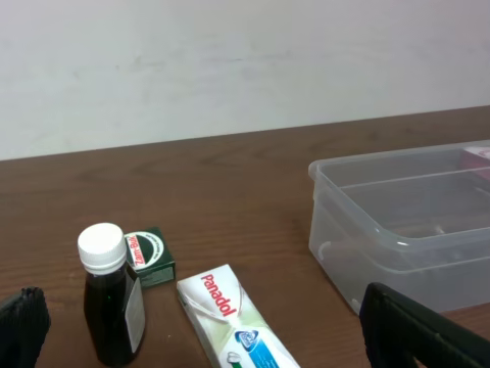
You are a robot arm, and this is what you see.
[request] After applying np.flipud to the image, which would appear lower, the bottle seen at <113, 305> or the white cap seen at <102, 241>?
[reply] The white cap.
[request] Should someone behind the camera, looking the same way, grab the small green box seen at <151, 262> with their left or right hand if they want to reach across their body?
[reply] Right.
